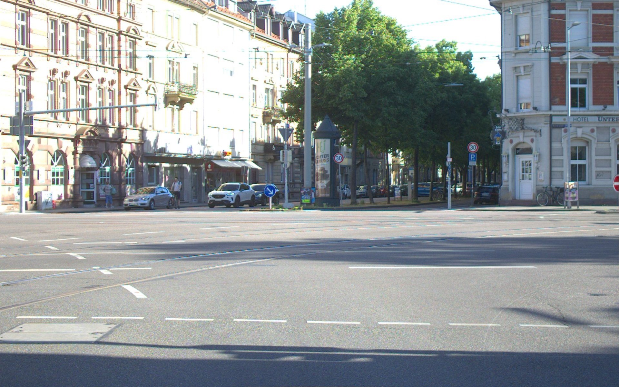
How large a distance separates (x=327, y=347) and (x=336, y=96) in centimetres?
5923

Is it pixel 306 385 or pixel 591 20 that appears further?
pixel 591 20

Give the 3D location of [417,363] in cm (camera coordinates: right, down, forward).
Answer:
(87, 136, 872)

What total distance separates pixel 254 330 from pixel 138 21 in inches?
2610

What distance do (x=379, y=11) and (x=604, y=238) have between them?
47.5m

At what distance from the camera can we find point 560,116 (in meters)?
57.5

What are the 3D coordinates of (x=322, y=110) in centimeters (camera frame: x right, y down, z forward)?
(96, -496, 6988)

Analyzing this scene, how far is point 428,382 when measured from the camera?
802 centimetres

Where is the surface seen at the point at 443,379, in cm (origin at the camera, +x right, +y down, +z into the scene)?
(101, 139, 817)

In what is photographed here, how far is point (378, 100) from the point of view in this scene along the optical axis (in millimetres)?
71598

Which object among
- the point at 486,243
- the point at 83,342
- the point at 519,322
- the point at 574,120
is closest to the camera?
the point at 83,342

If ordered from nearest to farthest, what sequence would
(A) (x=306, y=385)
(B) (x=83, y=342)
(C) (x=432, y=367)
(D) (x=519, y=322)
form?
1. (A) (x=306, y=385)
2. (C) (x=432, y=367)
3. (B) (x=83, y=342)
4. (D) (x=519, y=322)

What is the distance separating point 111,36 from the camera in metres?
71.5

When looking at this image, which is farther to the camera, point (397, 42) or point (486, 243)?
point (397, 42)

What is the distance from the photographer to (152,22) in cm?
7649

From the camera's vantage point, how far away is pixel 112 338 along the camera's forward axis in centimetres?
970

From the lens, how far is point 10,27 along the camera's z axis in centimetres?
5910

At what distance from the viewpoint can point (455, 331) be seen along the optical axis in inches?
415

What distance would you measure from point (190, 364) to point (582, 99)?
57.9 m

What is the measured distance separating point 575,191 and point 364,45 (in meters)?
19.8

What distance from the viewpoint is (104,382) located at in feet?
25.5

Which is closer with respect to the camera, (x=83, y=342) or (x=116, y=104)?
(x=83, y=342)

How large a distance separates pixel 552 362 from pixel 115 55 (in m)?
65.2
